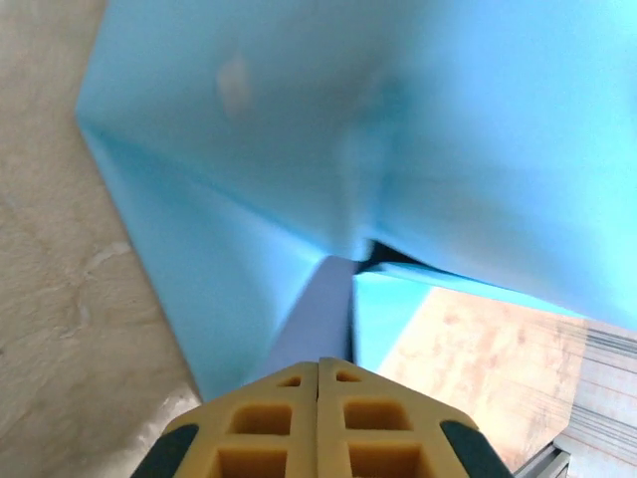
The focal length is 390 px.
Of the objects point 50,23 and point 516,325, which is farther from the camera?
point 516,325

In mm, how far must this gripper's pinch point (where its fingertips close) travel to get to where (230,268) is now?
34

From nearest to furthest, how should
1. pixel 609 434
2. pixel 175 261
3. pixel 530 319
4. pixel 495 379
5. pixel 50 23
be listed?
pixel 50 23 < pixel 175 261 < pixel 495 379 < pixel 530 319 < pixel 609 434

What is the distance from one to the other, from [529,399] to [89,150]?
0.39m

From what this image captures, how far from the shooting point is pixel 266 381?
79mm

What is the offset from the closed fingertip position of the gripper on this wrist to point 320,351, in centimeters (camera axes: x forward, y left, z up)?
(3.2, -0.1, -0.3)

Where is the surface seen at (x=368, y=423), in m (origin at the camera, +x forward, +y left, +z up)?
(0.073, -0.010, -0.035)

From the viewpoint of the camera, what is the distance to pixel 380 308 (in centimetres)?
14.5

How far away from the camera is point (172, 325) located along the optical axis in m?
0.09

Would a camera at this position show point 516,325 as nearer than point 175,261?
No

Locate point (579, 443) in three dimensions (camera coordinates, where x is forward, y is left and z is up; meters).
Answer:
(0.564, -0.390, -0.304)

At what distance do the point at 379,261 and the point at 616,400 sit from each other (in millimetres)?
624

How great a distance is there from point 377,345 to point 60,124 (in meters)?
0.12

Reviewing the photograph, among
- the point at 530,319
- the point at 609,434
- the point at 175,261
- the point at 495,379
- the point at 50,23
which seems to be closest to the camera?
the point at 50,23

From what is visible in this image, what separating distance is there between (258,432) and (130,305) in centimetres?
3.7

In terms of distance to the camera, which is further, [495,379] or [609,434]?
[609,434]

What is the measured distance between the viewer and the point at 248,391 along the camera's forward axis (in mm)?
75

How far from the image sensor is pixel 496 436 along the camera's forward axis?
0.932 feet

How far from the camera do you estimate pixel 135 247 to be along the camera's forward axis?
0.08 metres

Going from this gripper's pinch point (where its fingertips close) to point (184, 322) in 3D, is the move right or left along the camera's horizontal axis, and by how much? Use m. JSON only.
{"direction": "left", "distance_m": 0.031}

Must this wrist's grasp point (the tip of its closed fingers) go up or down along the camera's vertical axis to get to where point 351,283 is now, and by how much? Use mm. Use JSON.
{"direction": "up", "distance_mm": 19}

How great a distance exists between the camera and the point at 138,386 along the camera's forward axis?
3.33 inches

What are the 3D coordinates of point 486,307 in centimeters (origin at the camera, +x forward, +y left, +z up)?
(23.0, -10.2, -4.2)

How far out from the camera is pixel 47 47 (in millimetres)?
65

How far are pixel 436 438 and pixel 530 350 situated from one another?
31.2cm

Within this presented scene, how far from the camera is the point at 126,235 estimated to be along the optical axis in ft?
0.26

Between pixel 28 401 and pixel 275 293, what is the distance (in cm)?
5.7
